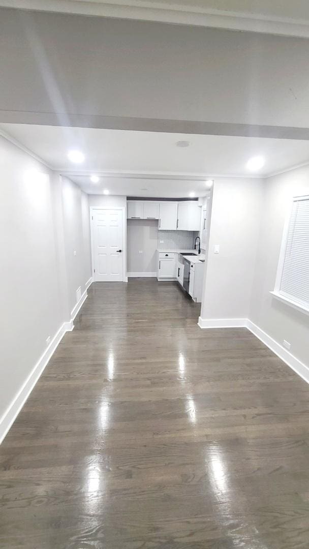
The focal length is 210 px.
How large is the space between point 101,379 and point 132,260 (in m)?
4.46

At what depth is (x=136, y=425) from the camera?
5.82 feet

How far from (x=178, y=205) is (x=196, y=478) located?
18.2 ft

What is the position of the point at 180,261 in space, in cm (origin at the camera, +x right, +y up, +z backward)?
(72, 37, -581)

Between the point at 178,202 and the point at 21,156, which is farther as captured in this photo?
the point at 178,202

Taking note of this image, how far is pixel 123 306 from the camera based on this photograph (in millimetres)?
4375

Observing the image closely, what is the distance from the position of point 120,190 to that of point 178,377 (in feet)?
12.7

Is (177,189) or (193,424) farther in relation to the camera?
(177,189)

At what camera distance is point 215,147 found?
1.93 meters

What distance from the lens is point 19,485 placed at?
4.41 ft

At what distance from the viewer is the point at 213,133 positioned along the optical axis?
1090mm

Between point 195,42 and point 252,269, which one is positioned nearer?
point 195,42

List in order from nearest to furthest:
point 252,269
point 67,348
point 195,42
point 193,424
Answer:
point 195,42 → point 193,424 → point 67,348 → point 252,269

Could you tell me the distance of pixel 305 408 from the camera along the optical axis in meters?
1.99

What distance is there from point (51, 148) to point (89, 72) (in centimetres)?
147

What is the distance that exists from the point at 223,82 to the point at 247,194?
2.47 metres

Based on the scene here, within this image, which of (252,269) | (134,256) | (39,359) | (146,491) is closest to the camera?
(146,491)

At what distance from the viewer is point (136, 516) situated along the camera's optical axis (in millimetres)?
1221

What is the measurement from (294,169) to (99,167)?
2.40 metres

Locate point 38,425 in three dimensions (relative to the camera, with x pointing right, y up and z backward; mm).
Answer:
(-962, -1253, -1757)

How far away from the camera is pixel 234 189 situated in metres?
3.11

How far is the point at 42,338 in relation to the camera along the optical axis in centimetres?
249

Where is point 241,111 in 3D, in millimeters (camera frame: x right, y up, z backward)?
(398, 748, -973)
